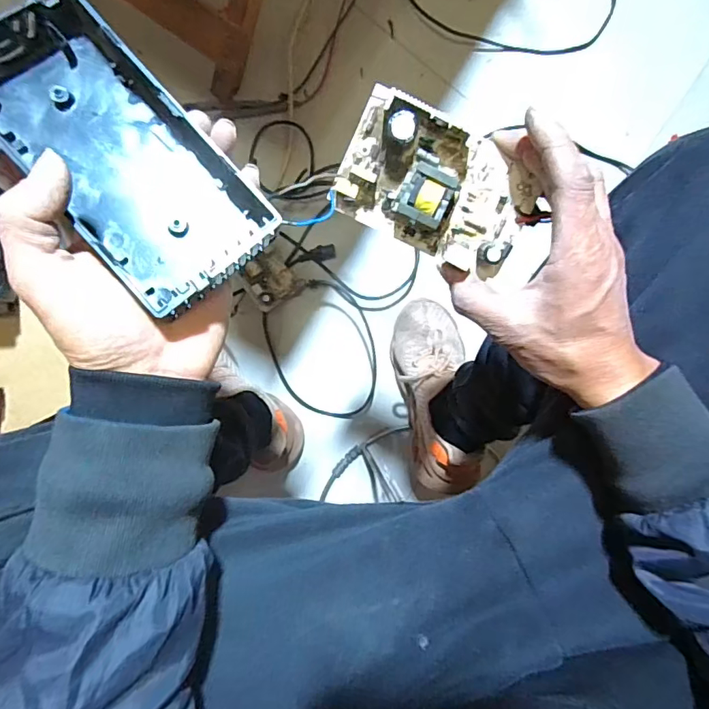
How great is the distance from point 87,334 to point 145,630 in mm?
144

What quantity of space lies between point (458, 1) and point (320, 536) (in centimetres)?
78.9

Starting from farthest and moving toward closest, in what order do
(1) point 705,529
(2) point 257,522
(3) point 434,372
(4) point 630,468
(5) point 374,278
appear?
(5) point 374,278 → (3) point 434,372 → (2) point 257,522 → (4) point 630,468 → (1) point 705,529

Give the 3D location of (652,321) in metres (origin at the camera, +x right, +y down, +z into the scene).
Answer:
(0.214, -0.024, 0.355)

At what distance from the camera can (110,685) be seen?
237 mm

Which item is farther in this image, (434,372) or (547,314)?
(434,372)

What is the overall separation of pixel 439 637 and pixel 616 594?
123 millimetres

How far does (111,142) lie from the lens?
28.1cm

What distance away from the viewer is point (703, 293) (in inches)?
13.19

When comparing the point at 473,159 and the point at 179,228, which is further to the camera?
the point at 473,159

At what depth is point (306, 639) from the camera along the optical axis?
33.3 centimetres

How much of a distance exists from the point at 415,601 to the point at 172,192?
30.3 centimetres

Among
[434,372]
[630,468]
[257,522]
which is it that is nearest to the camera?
[630,468]

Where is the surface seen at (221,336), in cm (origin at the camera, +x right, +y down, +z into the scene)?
(-7.8, -1.1, 29.5)

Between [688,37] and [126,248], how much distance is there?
38.25 inches

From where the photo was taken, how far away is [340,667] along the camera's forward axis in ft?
1.088

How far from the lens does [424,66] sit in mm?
753

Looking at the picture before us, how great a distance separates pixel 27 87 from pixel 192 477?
0.232m

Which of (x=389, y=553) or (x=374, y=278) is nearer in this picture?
(x=389, y=553)

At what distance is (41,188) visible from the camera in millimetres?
227

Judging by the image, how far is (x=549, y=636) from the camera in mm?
329

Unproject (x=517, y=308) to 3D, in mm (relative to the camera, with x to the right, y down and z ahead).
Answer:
(98, -28, 298)

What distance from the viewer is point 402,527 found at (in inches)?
14.19
